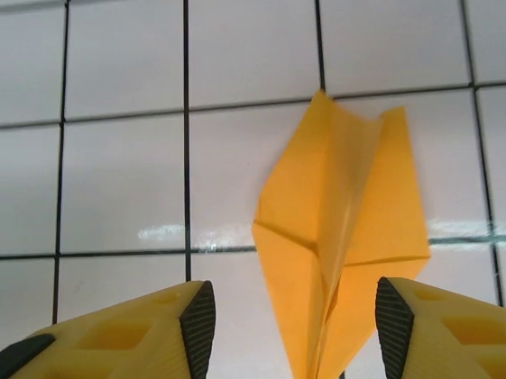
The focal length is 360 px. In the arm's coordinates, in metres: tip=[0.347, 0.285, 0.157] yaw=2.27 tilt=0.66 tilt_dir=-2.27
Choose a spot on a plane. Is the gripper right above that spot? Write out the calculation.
Plane: at (345, 218)
Where the gripper would land: (323, 258)
Error right in the picture ~ 0.016 m
Error up in the picture ~ 0.025 m
Picture right, in the arm's axes = (cos(yaw), sin(yaw)) = (cos(2.27), sin(2.27)) = (-0.644, 0.765)
Picture up, in the arm's axes = (-sin(yaw), cos(yaw)) = (-0.765, -0.644)
Move = error right * picture right + error up * picture up = 0.016 * (-0.644, 0.765) + 0.025 * (-0.765, -0.644) = (-0.029, -0.004) m
New position = tip + move = (0.347, 0.285) + (-0.029, -0.004) = (0.318, 0.281) m
Distance to move = sqrt((-0.029)**2 + (-0.004)**2) = 0.029 m
Lined up (within 0.02 m)? 0.029 >= 0.02, so no
